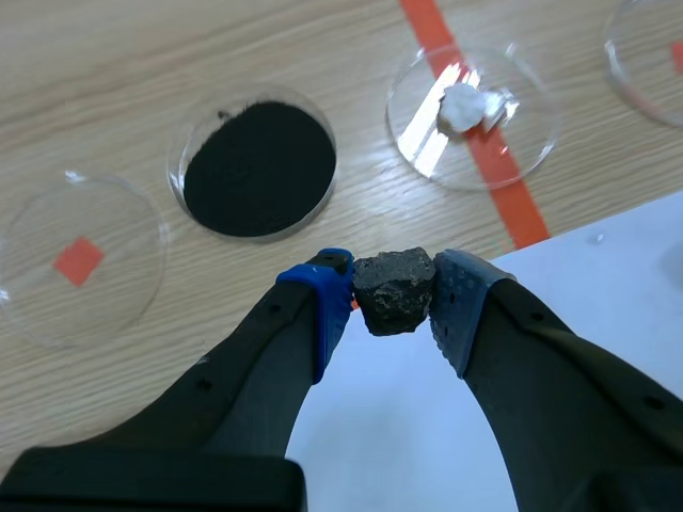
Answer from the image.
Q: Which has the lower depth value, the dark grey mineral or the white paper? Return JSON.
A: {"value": "dark grey mineral"}
